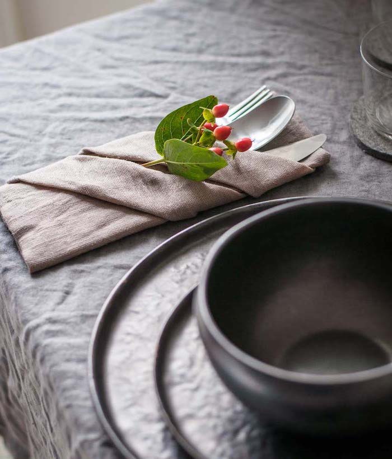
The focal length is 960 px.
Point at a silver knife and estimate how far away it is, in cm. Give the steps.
Pixel: (299, 148)
Opposite edges: (262, 152), (326, 139)
Span in pixels = sqrt((326 - 262)^2 + (152 - 139)^2) = 65 px
True span: about 5.6 cm
Depth = focal length * true span / span in pixels = 960 * 5.6 / 65 = 82.7 cm
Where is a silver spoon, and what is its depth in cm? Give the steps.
Pixel: (264, 121)
Opposite edges: (230, 139), (294, 102)
Span in pixels = sqrt((294 - 230)^2 + (139 - 102)^2) = 74 px
True span: about 6.6 cm
Depth = focal length * true span / span in pixels = 960 * 6.6 / 74 = 85.6 cm
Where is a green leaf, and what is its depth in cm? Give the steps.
Pixel: (191, 160)
Opposite edges: (163, 151), (221, 168)
Span in pixels = sqrt((221 - 163)^2 + (168 - 151)^2) = 60 px
True span: about 4.9 cm
Depth = focal length * true span / span in pixels = 960 * 4.9 / 60 = 78.4 cm
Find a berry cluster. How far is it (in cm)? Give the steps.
Pixel: (219, 132)
Opposite edges: (200, 107), (237, 151)
Span in pixels = sqrt((237 - 200)^2 + (151 - 107)^2) = 57 px
True span: about 4.7 cm
Depth = focal length * true span / span in pixels = 960 * 4.7 / 57 = 79.2 cm
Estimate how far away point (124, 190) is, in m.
0.78
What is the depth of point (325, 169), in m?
0.82
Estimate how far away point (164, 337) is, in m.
0.66
